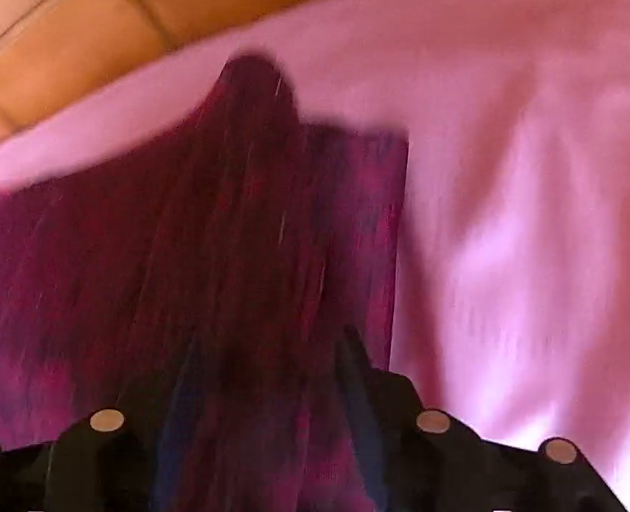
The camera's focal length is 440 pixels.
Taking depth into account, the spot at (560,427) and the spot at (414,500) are 12.7 centimeters apart.
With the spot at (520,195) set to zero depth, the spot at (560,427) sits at -5.9 centimeters.
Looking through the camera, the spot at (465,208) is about 22.9 centimeters away.
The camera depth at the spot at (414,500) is 7.3 centimeters.
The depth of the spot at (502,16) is 32.0 centimeters.
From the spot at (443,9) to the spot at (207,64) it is 28.5 centimeters.
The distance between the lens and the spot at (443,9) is 36.2 centimeters.
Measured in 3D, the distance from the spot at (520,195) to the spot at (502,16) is 20.6 centimeters.
